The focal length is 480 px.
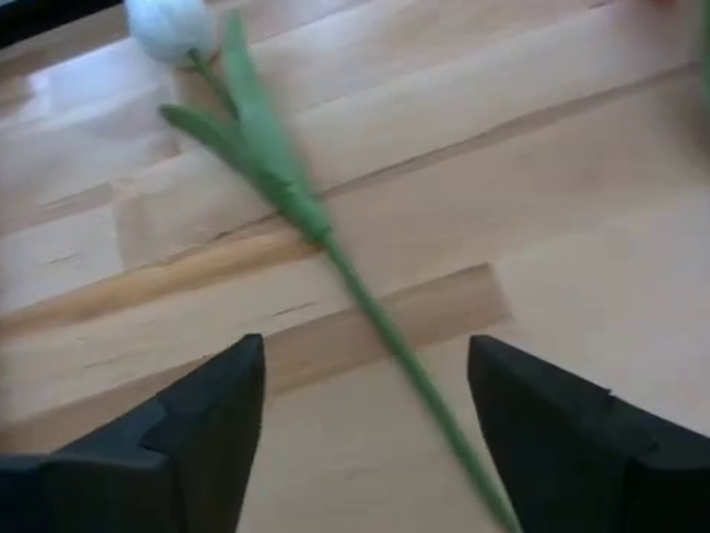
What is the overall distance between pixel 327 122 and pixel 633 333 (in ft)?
0.456

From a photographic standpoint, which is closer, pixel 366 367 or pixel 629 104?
pixel 366 367

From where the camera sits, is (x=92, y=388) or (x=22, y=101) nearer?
(x=92, y=388)

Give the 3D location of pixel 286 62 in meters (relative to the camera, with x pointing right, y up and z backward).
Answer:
(-0.031, 0.090, -0.211)

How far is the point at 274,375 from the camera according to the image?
17.2cm

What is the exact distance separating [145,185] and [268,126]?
6.0 centimetres

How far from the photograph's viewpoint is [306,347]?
17.4 cm

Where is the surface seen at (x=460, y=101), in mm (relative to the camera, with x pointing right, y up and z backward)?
(43, 67, -199)

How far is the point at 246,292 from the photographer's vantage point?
0.597ft

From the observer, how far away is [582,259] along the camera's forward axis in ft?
0.578

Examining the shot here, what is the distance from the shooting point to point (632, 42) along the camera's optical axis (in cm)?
20.1

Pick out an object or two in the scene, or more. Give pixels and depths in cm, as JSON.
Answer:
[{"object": "white-budded flower", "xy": [277, 176], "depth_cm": 18.3}]

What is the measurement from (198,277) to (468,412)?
11.1 centimetres

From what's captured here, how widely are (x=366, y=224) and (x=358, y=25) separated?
3.73 inches

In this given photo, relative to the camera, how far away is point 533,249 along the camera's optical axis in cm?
17.9

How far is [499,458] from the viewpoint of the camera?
3.68 inches

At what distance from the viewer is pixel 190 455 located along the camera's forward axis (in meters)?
0.062

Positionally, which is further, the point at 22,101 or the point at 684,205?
the point at 22,101
